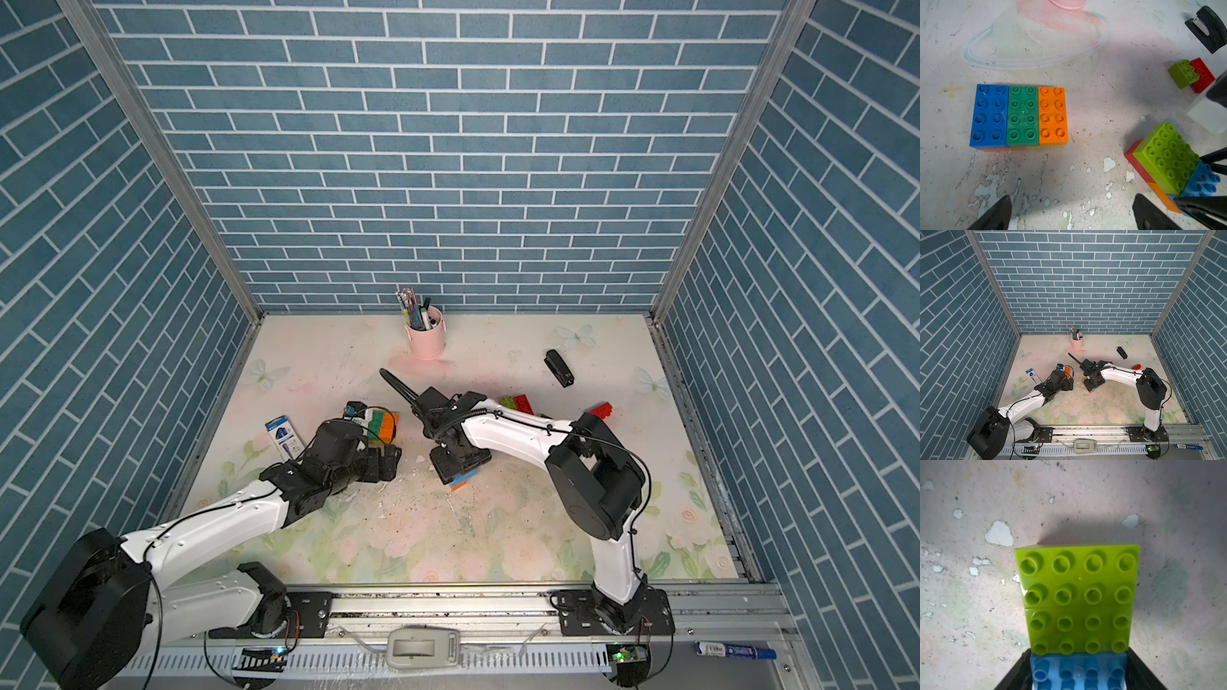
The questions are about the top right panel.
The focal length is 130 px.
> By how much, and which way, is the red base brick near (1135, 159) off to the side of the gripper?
right: 8.4 cm
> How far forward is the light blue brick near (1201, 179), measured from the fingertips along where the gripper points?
about 4.5 cm
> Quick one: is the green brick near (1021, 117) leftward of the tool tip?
yes
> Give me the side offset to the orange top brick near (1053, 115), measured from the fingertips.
left: 2.2 cm
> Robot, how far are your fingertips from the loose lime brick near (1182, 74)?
about 29.4 cm
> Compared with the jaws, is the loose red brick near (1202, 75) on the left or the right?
right
